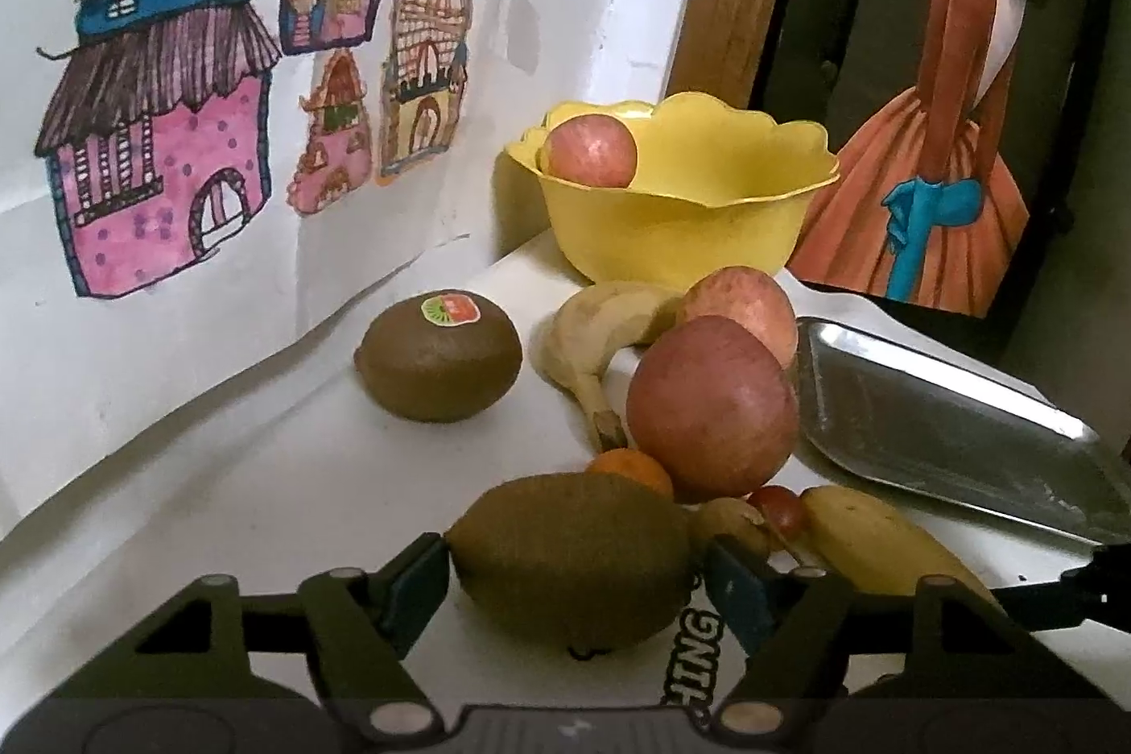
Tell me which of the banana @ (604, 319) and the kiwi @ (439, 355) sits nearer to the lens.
Between the banana @ (604, 319) and the kiwi @ (439, 355), the one that comes first in depth is the kiwi.
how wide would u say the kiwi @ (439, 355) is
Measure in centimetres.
To fit around the kiwi @ (439, 355), the fingers should spread 6.1 centimetres.
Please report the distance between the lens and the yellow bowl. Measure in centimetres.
From the viewpoint of this photo, the yellow bowl is 44.1 centimetres away.
